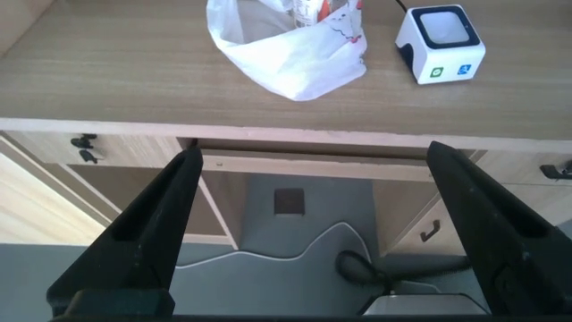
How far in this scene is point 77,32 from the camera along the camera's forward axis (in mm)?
534

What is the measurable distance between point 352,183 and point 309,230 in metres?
0.260

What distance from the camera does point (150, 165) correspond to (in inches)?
21.17

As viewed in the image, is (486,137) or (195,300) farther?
(195,300)

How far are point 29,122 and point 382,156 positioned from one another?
1.782 feet

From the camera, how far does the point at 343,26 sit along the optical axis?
1.381 feet

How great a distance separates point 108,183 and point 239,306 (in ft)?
1.724

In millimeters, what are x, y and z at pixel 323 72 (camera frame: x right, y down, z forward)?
(53, -134, 408)

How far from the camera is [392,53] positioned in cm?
50.0

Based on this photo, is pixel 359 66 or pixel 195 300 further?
pixel 195 300

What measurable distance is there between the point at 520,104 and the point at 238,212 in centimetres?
77.7

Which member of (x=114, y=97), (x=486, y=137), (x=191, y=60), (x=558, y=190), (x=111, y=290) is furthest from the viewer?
(x=558, y=190)

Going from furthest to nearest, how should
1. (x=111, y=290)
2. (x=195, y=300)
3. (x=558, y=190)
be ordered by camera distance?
(x=195, y=300)
(x=558, y=190)
(x=111, y=290)

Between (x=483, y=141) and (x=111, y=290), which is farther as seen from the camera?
(x=483, y=141)

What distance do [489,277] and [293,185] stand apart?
3.449 feet

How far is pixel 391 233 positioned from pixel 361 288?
8.20 inches

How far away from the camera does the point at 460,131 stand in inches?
16.07

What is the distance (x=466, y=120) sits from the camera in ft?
1.377

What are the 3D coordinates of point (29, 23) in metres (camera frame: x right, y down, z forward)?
(-0.470, -0.269, 0.543)

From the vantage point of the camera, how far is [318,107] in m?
0.431

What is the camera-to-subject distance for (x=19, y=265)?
40.45 inches

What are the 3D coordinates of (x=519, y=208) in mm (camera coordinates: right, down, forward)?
(71, 12, 88)

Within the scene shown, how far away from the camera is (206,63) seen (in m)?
0.483
